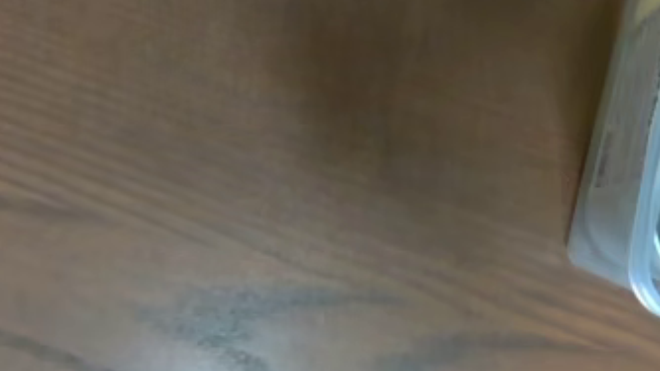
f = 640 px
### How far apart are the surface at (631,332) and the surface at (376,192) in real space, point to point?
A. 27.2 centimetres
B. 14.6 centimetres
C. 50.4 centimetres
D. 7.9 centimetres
B

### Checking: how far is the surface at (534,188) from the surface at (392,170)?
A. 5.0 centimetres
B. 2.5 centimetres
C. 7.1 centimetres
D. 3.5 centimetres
C

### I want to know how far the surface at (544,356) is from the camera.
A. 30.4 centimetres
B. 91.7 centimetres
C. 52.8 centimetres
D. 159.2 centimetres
A

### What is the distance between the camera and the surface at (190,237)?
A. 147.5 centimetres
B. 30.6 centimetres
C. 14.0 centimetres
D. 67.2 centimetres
B

